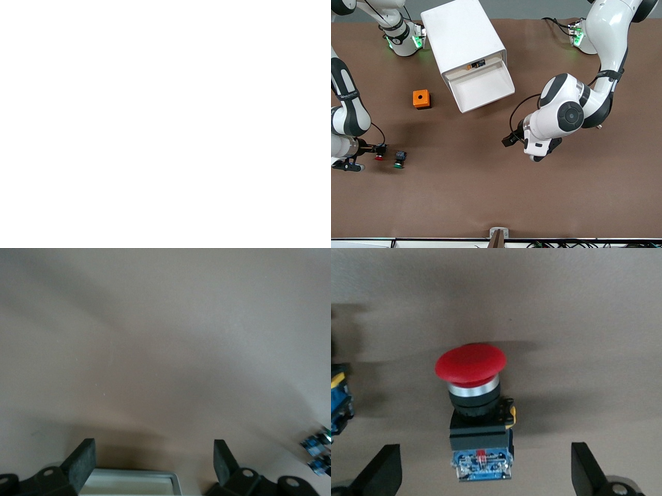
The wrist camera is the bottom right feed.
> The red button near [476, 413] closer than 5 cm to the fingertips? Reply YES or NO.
YES
